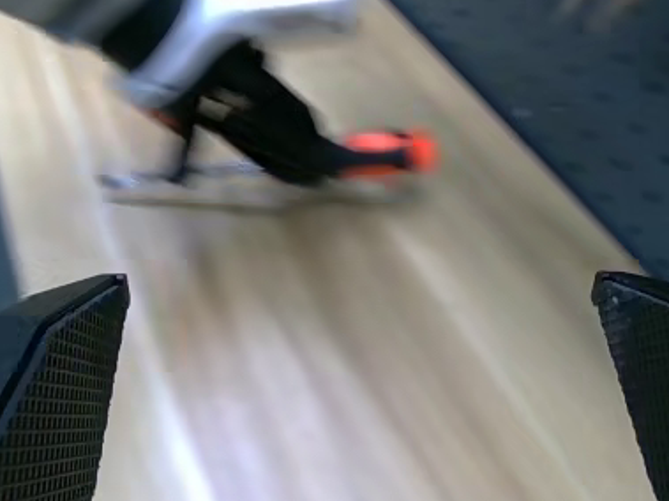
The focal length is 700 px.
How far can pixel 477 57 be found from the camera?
0.440 meters

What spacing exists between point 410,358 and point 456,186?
0.112 meters

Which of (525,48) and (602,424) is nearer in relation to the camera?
(602,424)

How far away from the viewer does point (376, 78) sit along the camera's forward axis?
1.447 ft

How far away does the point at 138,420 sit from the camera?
29.9cm

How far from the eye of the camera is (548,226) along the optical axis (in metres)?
0.372

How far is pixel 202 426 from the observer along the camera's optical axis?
298 millimetres

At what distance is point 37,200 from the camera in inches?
14.83

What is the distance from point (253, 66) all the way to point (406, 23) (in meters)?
0.225

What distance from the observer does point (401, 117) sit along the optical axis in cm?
42.0

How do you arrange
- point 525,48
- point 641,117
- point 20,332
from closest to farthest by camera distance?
point 20,332 < point 641,117 < point 525,48

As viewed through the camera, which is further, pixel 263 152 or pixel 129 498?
pixel 263 152

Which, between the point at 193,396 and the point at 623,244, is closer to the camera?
the point at 193,396

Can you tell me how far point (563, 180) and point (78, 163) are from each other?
28.0cm

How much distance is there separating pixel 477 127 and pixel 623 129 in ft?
0.293

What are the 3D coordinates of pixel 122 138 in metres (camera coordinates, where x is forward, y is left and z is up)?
(0.406, 0.127, 0.067)

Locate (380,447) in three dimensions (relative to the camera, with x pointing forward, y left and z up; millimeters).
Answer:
(295, -19, -82)

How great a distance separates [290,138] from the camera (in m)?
0.344

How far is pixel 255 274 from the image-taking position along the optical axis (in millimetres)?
348

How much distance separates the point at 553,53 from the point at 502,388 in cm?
18.3

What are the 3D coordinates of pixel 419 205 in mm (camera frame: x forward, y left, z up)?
(378, -45, 25)

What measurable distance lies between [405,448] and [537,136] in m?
0.212

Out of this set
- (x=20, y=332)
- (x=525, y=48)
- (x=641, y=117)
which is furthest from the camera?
(x=525, y=48)
